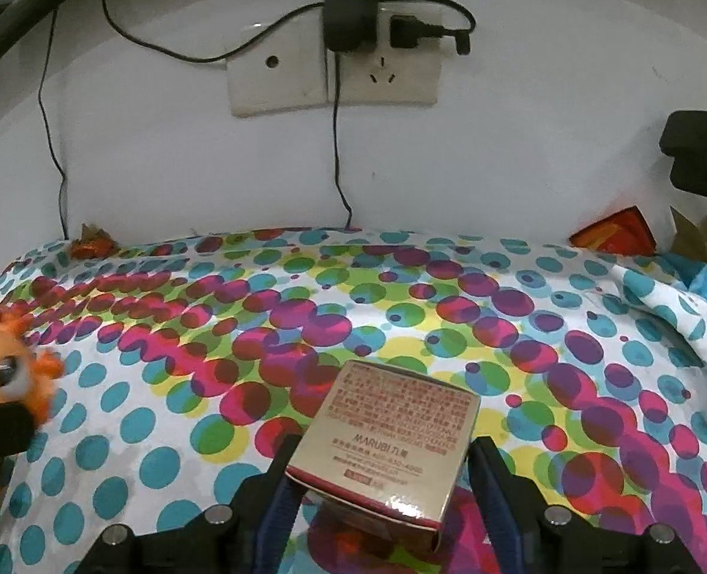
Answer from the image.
- What depth would a depth sensor at the camera report for point <501, 396>?
- 16.9 centimeters
- Please report the distance between the lens and the beige box located at <394, 440>.
- 9.0 centimeters
- How far away from the viewer does point <477, 364> sit?
- 18.9 centimeters
- If you measured from the camera, how much farther would point <574, 361> be than point <672, 449>?
- 6.1 centimeters
- Compute the depth of point <503, 65> in camera coordinates.
- 23.3 centimeters
- Which is closer to where the photo was taken from, point <311, 519> or point <212, 74>?
- Point <311, 519>
- Please compute the straight-line distance between point <501, 396> and the beige box located at <394, 440>.
- 10.2 centimeters
